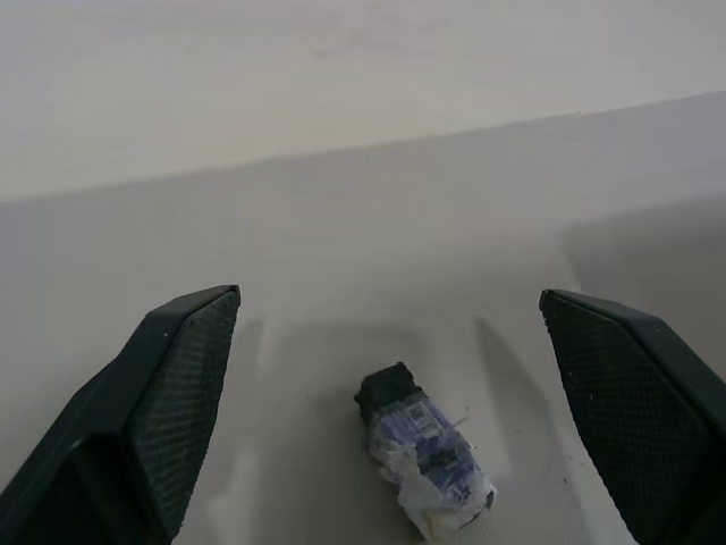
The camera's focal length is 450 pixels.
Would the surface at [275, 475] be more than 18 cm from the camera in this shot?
No.
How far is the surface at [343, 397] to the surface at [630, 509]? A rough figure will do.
A string stretched from the surface at [343, 397] to the surface at [630, 509] would measure 7 cm.
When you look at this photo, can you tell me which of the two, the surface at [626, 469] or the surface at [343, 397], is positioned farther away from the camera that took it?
In terms of distance to the camera, between the surface at [626, 469] and the surface at [343, 397] the larger belongs to the surface at [343, 397].
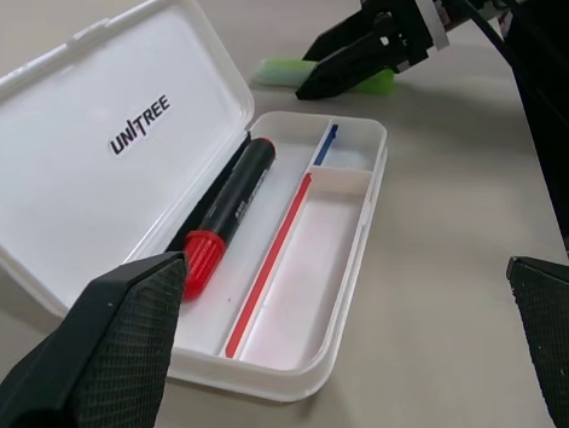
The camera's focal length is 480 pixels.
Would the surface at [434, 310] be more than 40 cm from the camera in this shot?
No.
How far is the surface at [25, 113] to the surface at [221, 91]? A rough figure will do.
A string stretched from the surface at [25, 113] to the surface at [221, 91] would measure 13 cm.
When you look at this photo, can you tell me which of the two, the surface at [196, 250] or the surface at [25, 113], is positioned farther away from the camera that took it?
In terms of distance to the camera, between the surface at [196, 250] and the surface at [25, 113] the larger belongs to the surface at [196, 250].
